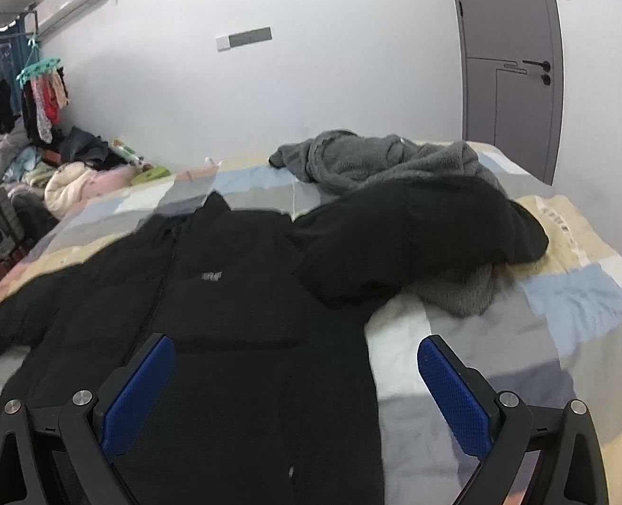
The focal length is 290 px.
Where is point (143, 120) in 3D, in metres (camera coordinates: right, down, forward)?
(-1.083, -0.871, 1.522)

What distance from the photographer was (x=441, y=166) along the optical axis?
48.5 centimetres

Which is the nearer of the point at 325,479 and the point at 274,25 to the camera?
the point at 325,479

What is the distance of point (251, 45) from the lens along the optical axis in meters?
1.36

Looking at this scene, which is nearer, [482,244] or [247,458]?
[247,458]

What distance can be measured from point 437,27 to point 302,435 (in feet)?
6.74

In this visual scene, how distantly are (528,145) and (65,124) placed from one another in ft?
9.56

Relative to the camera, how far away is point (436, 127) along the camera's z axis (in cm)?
169.6

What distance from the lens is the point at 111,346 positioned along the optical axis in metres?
0.29

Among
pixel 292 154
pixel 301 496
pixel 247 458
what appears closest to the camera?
pixel 301 496

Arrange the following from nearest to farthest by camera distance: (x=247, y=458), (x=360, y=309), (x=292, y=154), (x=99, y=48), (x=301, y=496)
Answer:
1. (x=301, y=496)
2. (x=247, y=458)
3. (x=360, y=309)
4. (x=292, y=154)
5. (x=99, y=48)

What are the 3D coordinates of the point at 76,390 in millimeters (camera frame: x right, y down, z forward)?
(-278, 167, 233)

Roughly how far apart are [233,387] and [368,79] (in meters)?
1.78

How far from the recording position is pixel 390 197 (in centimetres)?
33.6

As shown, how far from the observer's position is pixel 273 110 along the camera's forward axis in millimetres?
1607

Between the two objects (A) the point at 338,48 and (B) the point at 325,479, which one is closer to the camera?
(B) the point at 325,479

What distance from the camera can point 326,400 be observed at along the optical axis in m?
0.24

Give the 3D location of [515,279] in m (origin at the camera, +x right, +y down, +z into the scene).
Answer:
(0.312, 0.040, 0.361)

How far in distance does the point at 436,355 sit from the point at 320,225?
0.30 metres

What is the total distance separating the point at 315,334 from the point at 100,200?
104.3cm

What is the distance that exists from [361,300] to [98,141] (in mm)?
2042

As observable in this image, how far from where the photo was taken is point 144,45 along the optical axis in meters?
1.24

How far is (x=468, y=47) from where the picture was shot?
125.2cm
